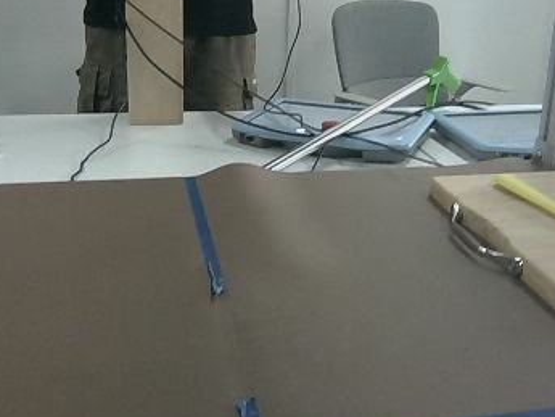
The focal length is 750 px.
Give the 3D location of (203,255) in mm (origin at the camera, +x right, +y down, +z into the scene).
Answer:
(-54, 34, 556)

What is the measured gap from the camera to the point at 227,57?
1.70 metres

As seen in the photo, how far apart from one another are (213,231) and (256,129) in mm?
598

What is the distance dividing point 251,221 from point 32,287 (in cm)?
18.8

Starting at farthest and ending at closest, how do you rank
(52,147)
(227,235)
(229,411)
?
(52,147), (227,235), (229,411)

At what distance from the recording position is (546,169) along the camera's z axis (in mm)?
749

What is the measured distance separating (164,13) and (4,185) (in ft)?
2.06

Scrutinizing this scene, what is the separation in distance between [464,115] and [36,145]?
0.72 meters

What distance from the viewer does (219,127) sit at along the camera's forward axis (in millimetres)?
1293

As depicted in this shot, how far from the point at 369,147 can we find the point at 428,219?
1.622 feet

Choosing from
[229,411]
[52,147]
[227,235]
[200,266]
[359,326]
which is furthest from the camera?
[52,147]

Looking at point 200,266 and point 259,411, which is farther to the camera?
point 200,266

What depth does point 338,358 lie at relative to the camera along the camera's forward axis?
43.0 centimetres

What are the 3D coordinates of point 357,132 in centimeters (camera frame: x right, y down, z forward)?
(12.5, -11.7, 115.2)

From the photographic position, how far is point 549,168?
0.75 metres

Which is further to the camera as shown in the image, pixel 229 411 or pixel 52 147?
pixel 52 147

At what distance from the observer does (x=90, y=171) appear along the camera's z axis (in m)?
1.06

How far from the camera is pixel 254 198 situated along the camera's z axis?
67.0cm

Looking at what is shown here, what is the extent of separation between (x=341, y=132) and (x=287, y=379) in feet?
2.37

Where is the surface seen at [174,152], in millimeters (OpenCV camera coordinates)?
(-159, -87, 1156)

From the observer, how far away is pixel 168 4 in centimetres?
123.0

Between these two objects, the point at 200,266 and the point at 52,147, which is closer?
the point at 200,266

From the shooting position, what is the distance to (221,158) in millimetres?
1135
